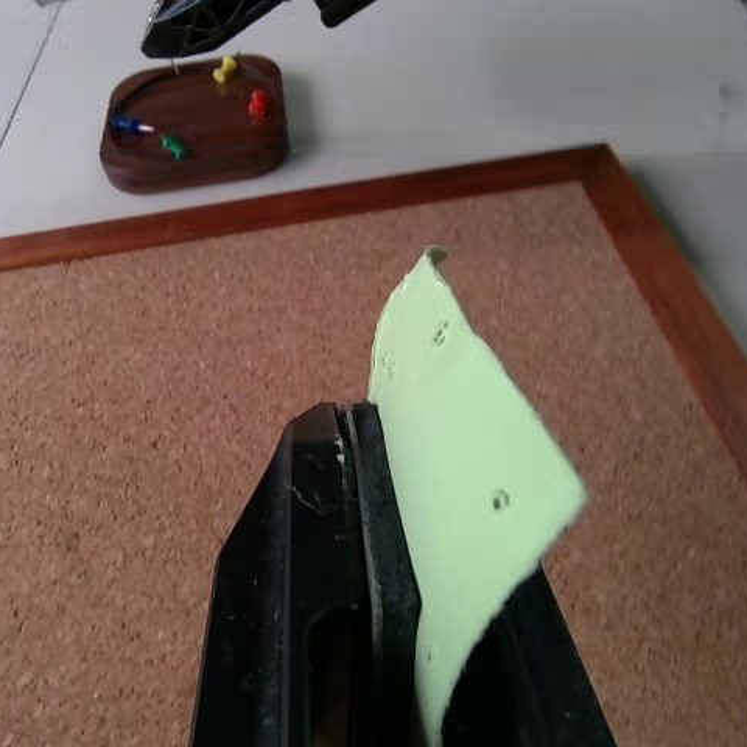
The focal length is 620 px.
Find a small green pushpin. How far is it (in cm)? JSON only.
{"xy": [168, 140], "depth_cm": 29.3}
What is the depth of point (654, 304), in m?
0.200
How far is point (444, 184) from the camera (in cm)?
24.5
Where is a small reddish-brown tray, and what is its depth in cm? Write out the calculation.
Pixel: (190, 108)
Edge pixels: (103, 137), (284, 111)
Size in the image = sqrt((284 - 103)^2 + (137 - 111)^2) = 183 px
Physical size ≈ 9.0 cm
Distance from the camera = focal length * physical size / size in the image = 620 * 9.0 / 183 = 30.5 cm
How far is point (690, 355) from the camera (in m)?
0.185
